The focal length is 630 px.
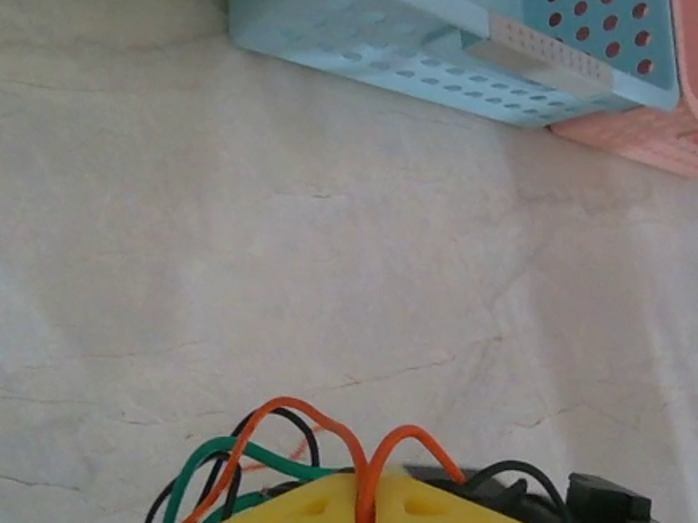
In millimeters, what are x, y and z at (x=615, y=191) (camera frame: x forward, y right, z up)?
(410, 175, 46)

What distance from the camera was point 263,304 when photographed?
0.800 feet

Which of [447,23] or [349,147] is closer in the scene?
[447,23]

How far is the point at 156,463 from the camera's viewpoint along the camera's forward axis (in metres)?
0.212

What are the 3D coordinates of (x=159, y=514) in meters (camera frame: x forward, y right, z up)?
(0.210, -0.064, -0.085)

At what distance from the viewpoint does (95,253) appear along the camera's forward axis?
0.208 m

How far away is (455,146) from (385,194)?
0.189 feet

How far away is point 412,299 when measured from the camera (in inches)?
11.45

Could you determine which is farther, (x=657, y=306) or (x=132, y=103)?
(x=657, y=306)

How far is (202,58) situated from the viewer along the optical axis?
240 mm

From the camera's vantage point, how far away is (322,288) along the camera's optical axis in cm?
26.1

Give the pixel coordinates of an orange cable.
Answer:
(290,403)

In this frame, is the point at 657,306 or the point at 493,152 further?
the point at 657,306

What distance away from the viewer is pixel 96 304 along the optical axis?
207 millimetres

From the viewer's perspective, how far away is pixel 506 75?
0.270 meters

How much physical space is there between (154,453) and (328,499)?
5.86 inches

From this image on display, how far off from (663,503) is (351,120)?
0.326 metres

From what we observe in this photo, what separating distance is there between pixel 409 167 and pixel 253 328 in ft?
0.369
